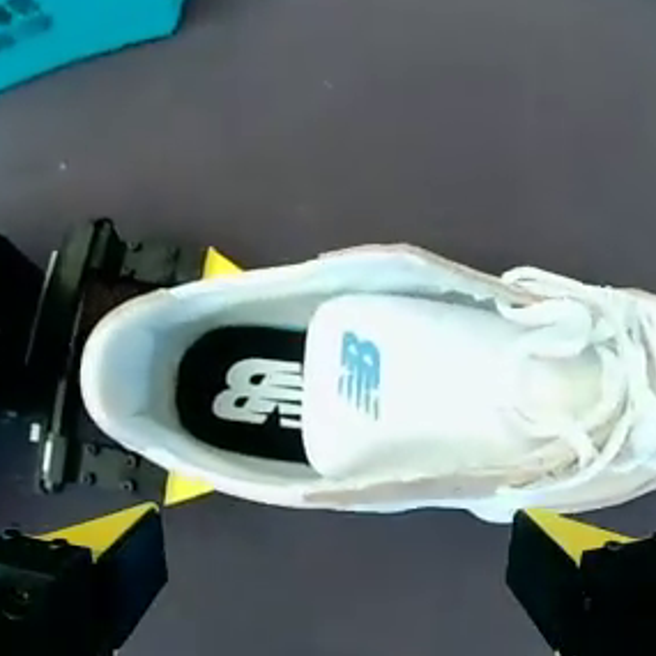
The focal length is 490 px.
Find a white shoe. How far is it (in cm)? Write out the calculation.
Location: (364, 380)
Endpoints: (404, 507), (422, 253)
Apparent size = √((422 - 404)² + (507 - 253)²) = 255 px
Real size ≈ 8.2 cm
Distance = focal length × real size / apparent size = 490 × 8.2 / 255 = 15.8 cm
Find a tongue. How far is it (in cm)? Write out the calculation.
Location: (415, 380)
Endpoints: (451, 304), (451, 473)
Apparent size = 473 - 304 = 169 px
Real size ≈ 5.6 cm
Distance = focal length × real size / apparent size = 490 × 5.6 / 169 = 16.2 cm
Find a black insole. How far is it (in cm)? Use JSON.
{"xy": [238, 394], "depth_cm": 21.2}
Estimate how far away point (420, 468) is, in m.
0.153
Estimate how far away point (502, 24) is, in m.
0.257
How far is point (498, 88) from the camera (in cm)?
25.3
